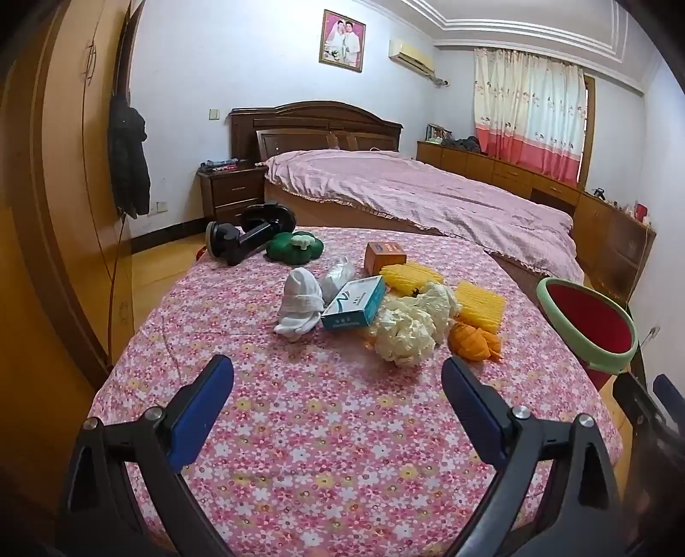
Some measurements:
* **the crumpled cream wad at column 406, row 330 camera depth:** 8.9 inches
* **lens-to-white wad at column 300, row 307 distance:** 10.7 inches
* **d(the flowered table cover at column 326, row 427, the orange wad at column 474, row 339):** 6.8 inches
